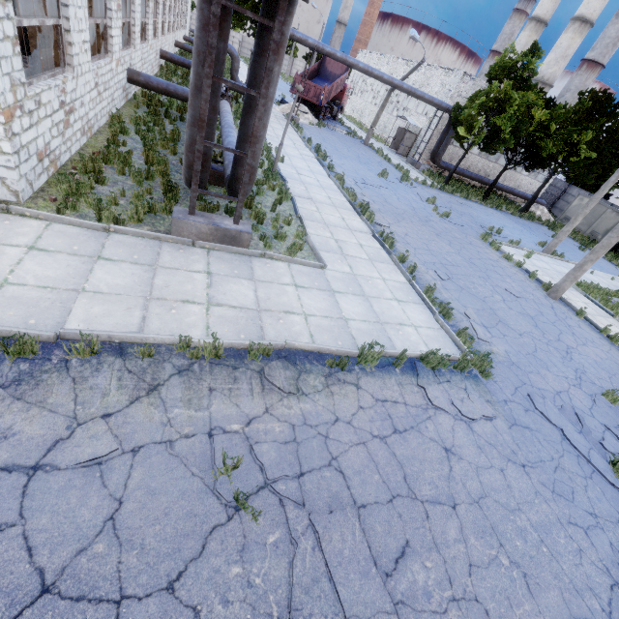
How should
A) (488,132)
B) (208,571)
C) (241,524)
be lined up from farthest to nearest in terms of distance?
(488,132), (241,524), (208,571)

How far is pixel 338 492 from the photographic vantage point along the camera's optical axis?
4.06 m

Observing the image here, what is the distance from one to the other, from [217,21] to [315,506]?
7380mm

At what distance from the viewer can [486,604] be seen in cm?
367

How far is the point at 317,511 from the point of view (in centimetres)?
381

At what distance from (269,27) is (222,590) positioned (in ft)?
26.5

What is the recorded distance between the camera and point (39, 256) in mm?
5367

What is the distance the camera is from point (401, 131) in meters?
32.8

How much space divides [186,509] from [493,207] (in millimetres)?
31485

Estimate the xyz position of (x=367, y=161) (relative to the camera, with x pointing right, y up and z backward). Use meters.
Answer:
(4.36, 11.26, -23.47)

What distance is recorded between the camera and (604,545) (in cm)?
486

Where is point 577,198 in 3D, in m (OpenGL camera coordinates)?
(29.16, 12.03, -33.62)

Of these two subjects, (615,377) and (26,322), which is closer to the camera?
(26,322)

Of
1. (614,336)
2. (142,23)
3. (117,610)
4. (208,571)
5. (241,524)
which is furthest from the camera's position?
(142,23)

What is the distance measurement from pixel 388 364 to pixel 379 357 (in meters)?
0.22

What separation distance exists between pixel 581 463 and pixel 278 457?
620cm

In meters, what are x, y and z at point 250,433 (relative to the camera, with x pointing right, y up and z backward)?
(-0.81, -1.71, -4.27)

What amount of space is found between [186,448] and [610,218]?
4291 cm

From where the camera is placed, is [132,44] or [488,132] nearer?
[132,44]

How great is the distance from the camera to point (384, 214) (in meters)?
14.4

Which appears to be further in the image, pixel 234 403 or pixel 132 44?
pixel 132 44

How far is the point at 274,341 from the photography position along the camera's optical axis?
554 cm

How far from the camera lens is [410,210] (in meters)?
16.6
